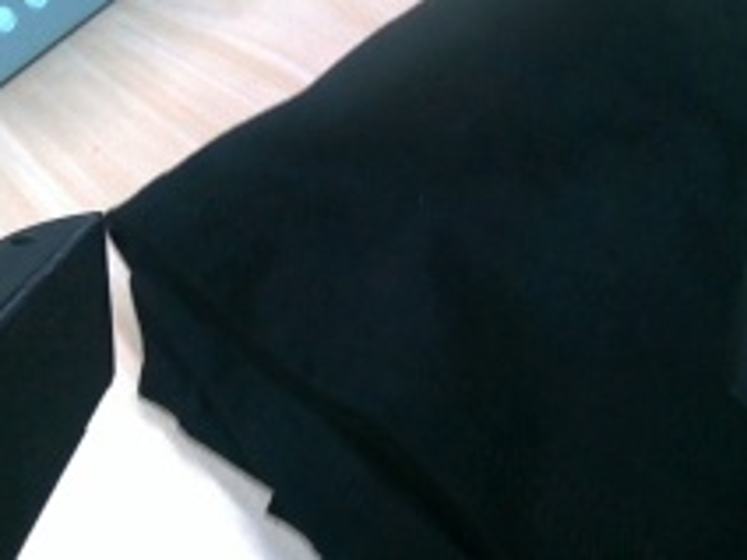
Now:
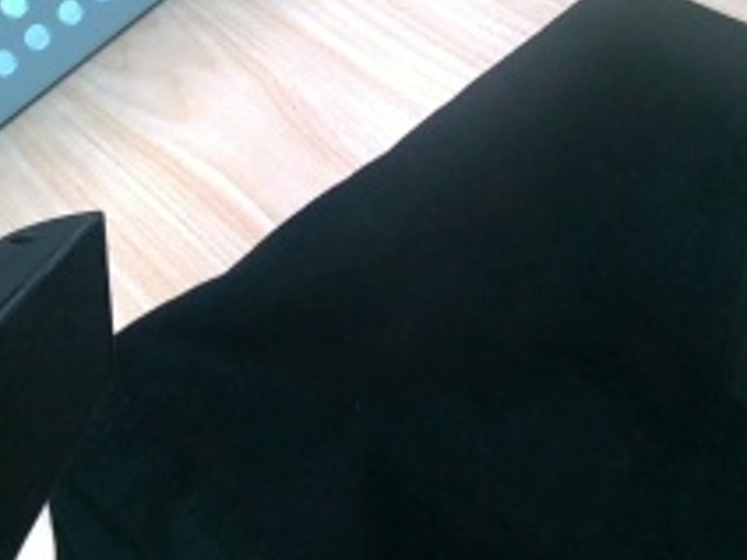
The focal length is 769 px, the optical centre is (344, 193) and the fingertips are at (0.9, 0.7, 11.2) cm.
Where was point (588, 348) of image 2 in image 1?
[633, 128]
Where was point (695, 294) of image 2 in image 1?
[729, 78]
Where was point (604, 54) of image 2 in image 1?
out of view
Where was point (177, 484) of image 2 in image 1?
[258, 262]
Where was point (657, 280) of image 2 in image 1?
[691, 69]
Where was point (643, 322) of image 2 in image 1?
[682, 103]
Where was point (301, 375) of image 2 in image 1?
[365, 168]
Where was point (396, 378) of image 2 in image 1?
[456, 168]
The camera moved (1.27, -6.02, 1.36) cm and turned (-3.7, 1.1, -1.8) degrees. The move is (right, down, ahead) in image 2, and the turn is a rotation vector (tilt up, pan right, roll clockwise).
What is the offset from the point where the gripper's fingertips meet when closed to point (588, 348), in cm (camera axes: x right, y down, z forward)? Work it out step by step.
In image 1: (633, 128)
Lens distortion: small
Corrected for the turn = (633, 128) rotated by (3.7, -1.1, 1.8) degrees = (621, 87)
Disparity in y = 87 - 348 = -261 px
Pixels from centre = 87 - 193 = -106 px
Depth = (focal length * move down - pixels from centre * move ahead) / disparity = (769 * (-6.02) - (-106) * 1.36) / (-261) = (-4629.38 - (-144.16)) / (-261) = -4485.22 / (-261) = 17.2 cm
Right of the camera = (x - centre x) * depth / focal length = (588 - 344) * 17.2 / 769 = 5.5 cm
Down from the camera = (y - centre y) * depth / focal length = (348 - 193) * 17.2 / 769 = 3.5 cm
From the fingertips = (right, down, depth) - fingertips = (5.5, 3.5, 17.2) - (0.9, 0.7, 11.2) = (4.6, 2.8, 6.0) cm
Between the fingers? no
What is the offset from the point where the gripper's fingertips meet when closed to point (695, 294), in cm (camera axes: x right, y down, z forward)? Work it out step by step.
In image 1: (729, 78)
Lens distortion: small
Corrected for the turn = (729, 78) rotated by (3.7, -1.1, 1.8) degrees = (719, 40)
Disparity in y = 40 - 294 = -254 px
Pixels from centre = 40 - 193 = -153 px
Depth = (focal length * move down - pixels from centre * move ahead) / disparity = (769 * (-6.02) - (-153) * 1.36) / (-254) = (-4629.38 - (-208.08)) / (-254) = -4421.3 / (-254) = 17.4 cm
Right of the camera = (x - centre x) * depth / focal length = (695 - 344) * 17.4 / 769 = 7.9 cm
Down from the camera = (y - centre y) * depth / focal length = (294 - 193) * 17.4 / 769 = 2.3 cm
From the fingertips = (right, down, depth) - fingertips = (7.9, 2.3, 17.4) - (0.9, 0.7, 11.2) = (7.0, 1.6, 6.2) cm
Between the fingers? no
